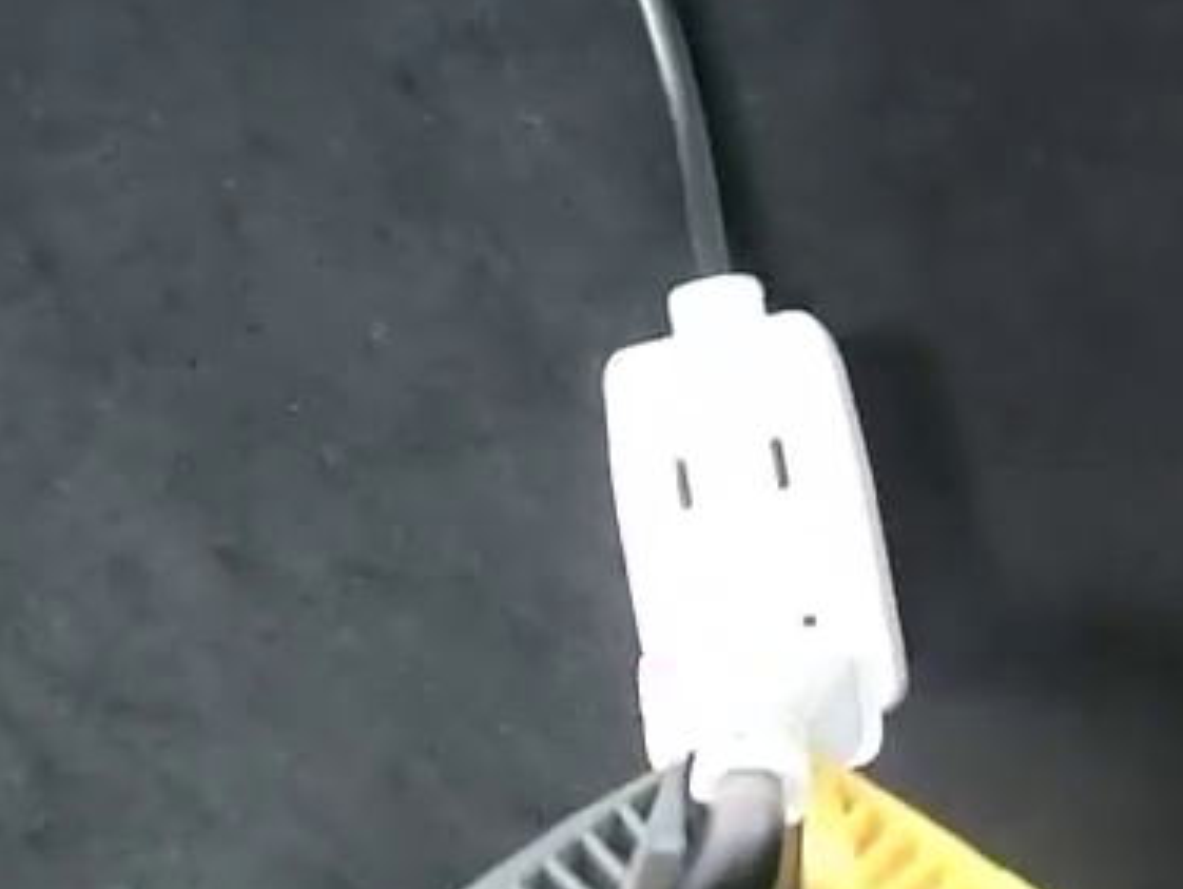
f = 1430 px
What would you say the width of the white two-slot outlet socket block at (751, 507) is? ~29 millimeters
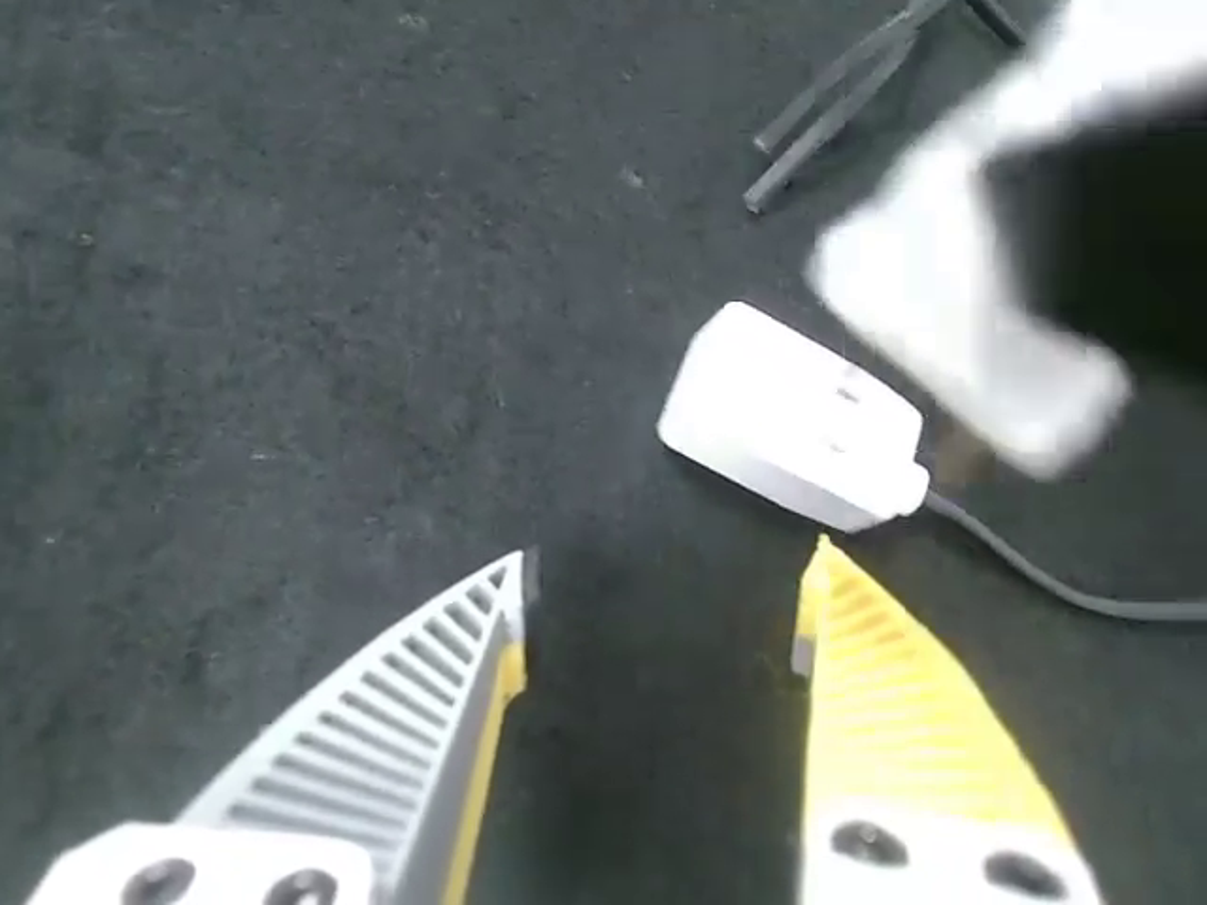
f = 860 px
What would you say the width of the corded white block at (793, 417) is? ~33 millimeters
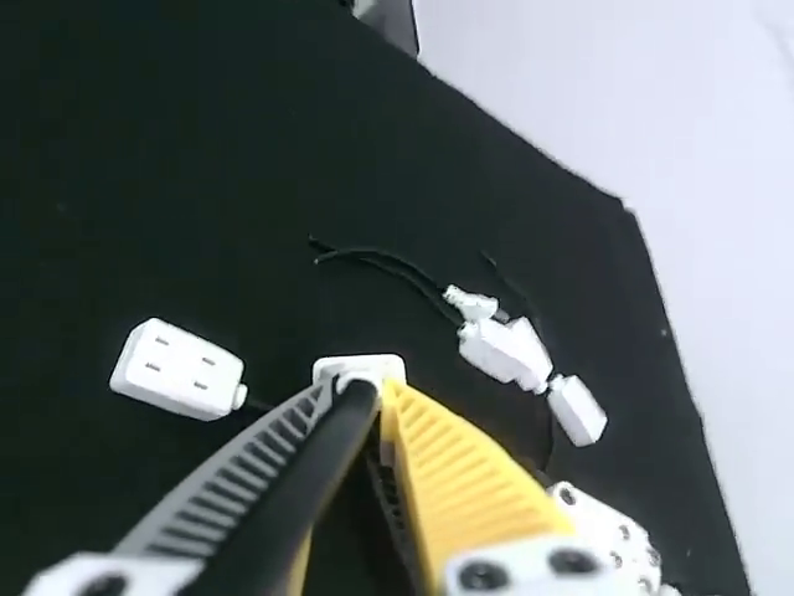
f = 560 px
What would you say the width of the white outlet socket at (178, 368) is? ~34 millimeters
